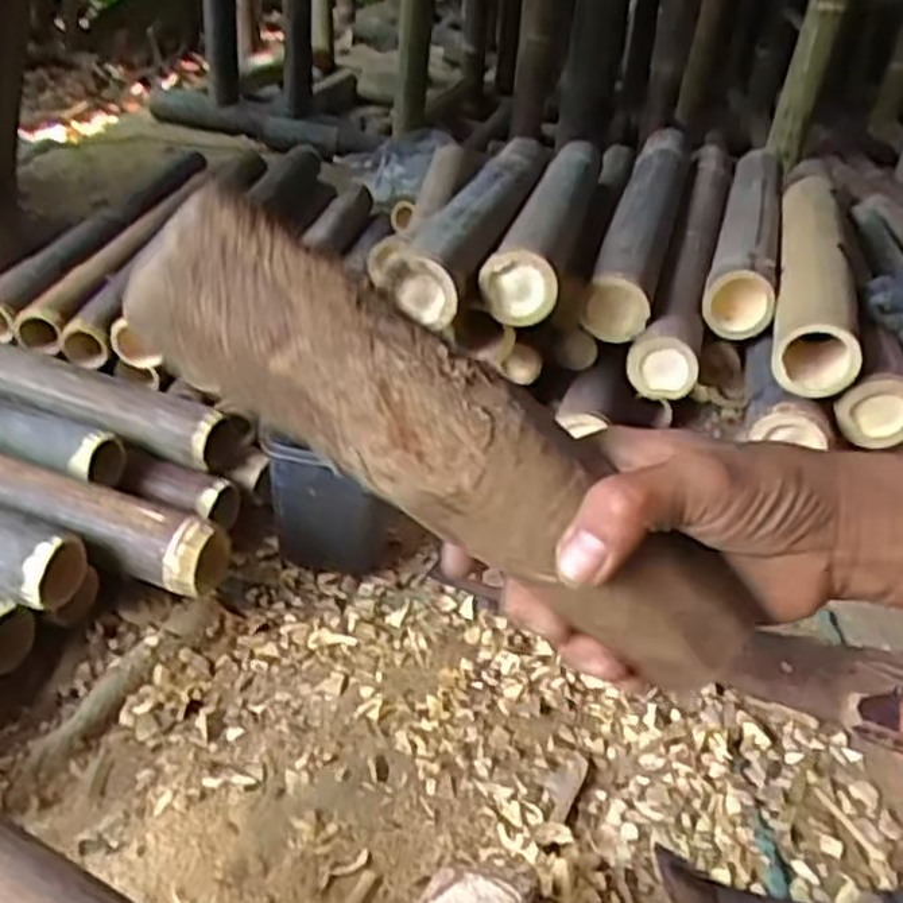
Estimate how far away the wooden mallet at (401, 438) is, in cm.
32.2
